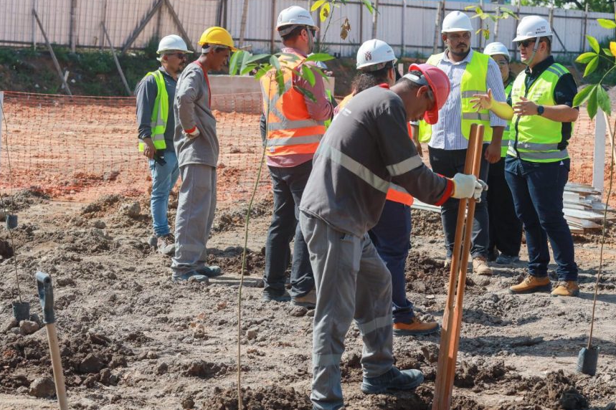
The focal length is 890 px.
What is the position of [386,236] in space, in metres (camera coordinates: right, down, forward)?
(0.50, 0.20, 5.66)

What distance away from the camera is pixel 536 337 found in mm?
5843

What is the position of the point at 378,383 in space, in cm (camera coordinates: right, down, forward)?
(37, 94, 469)

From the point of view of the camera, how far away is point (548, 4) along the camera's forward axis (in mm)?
43708

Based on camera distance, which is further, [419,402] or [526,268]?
[526,268]

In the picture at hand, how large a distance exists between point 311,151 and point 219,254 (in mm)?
2489

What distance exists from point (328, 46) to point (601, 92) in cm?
2376

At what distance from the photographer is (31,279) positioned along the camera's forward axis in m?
7.36

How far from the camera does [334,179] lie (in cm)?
418

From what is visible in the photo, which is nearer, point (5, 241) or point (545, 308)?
point (545, 308)

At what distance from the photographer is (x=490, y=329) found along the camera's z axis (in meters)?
6.11

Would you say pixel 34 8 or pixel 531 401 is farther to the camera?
pixel 34 8

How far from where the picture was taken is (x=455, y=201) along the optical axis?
22.9ft

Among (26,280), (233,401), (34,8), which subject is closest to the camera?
(233,401)

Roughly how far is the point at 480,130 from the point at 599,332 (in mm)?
2389

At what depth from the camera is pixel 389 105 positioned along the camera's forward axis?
13.1ft

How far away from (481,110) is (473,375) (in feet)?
6.62

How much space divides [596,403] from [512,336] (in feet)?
4.23

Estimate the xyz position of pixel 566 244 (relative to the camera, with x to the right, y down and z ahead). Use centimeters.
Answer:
(192, 30, 657)

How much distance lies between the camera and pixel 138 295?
6.94m

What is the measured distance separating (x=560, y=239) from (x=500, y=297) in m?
0.64

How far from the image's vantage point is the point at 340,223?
4187 millimetres

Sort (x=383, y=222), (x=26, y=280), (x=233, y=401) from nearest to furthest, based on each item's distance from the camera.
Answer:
(x=233, y=401) < (x=383, y=222) < (x=26, y=280)
